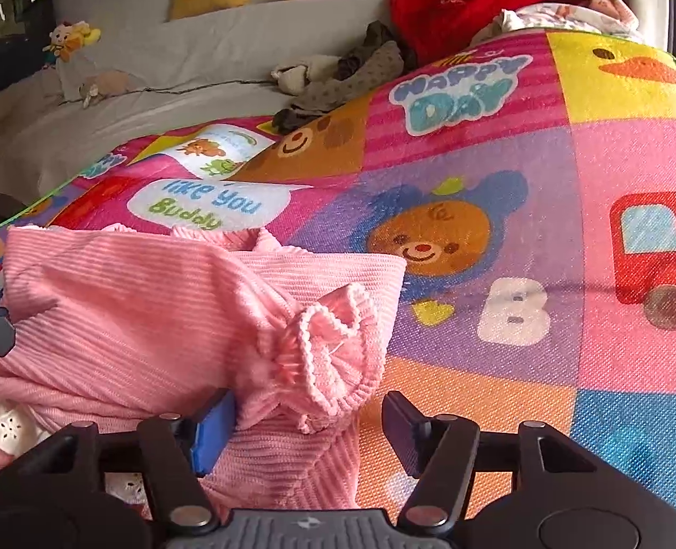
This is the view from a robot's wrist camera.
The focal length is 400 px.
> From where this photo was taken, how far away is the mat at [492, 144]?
27.7 cm or so.
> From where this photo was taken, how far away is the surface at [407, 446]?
10.2 cm or so.
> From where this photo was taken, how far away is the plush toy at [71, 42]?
147.4 cm or so.
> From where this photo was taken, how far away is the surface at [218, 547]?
4.6 cm or so.
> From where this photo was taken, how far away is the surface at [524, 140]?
25.8 cm or so.
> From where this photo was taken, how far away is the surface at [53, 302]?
16.8 cm or so.
